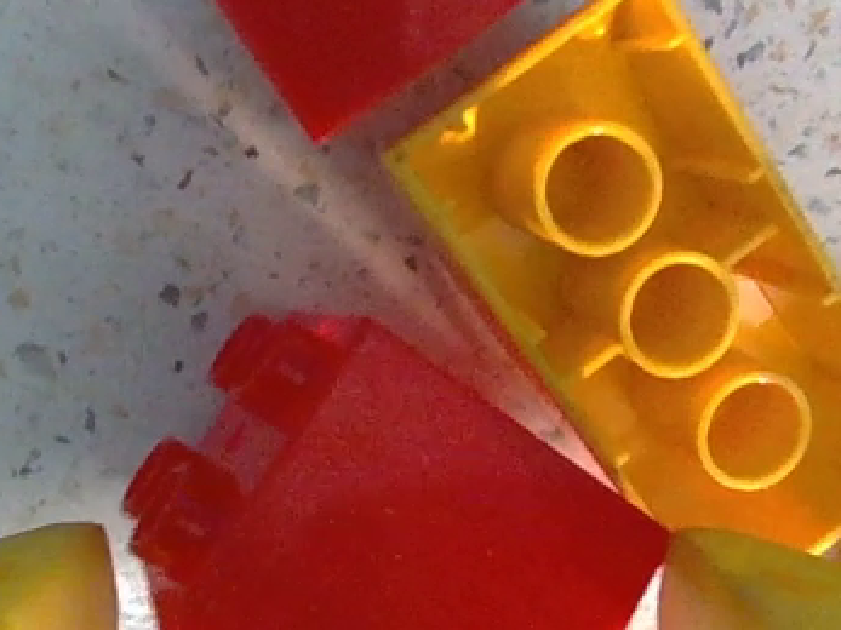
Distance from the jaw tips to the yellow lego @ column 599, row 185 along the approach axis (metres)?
0.021
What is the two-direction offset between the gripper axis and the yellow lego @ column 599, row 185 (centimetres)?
2.2 to the right, 3.3 up
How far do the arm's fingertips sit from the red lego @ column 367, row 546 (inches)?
0.4
